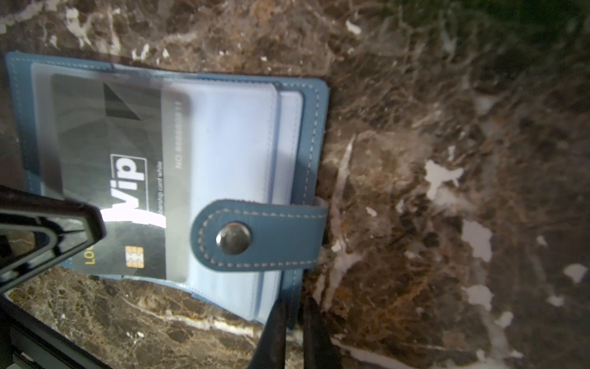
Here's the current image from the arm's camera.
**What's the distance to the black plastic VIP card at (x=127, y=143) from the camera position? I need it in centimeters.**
Approx. 9.3 centimeters

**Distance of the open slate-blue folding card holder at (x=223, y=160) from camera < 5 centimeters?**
Nope

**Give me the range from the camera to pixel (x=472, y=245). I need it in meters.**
Approx. 0.074 meters

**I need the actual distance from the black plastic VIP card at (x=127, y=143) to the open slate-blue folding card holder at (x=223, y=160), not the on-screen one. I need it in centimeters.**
Approx. 4.8 centimeters

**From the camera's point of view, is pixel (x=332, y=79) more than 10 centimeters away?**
Nope

